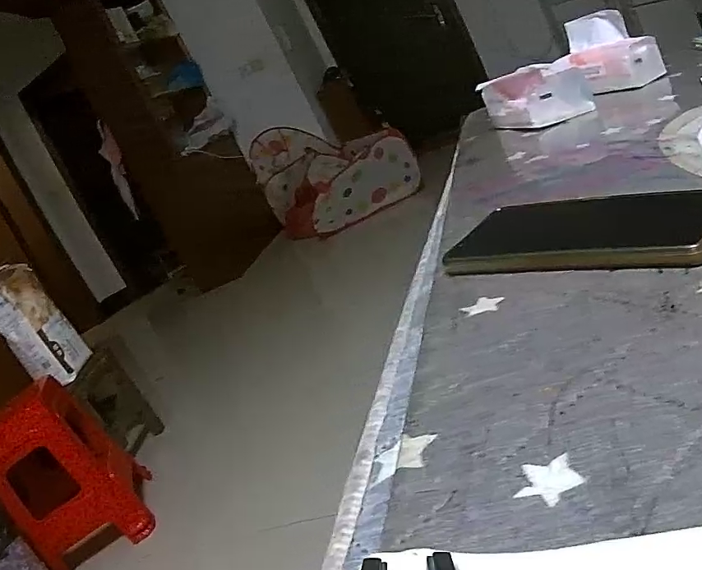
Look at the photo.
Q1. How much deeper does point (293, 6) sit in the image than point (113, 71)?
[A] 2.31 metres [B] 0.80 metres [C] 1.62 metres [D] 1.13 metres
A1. [D]

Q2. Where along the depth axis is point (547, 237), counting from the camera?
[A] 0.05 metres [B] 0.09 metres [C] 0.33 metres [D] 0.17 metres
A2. [C]

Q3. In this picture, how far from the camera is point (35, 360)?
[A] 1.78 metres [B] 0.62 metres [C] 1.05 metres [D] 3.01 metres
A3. [A]

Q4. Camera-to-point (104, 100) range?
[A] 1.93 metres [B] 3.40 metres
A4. [B]

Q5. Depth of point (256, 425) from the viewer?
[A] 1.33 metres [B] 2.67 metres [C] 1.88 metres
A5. [C]

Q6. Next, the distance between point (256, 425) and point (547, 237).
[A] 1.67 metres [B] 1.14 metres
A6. [A]

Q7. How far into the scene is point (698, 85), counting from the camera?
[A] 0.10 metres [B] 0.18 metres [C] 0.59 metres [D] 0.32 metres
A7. [C]

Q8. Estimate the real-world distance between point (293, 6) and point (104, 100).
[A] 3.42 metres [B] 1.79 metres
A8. [B]

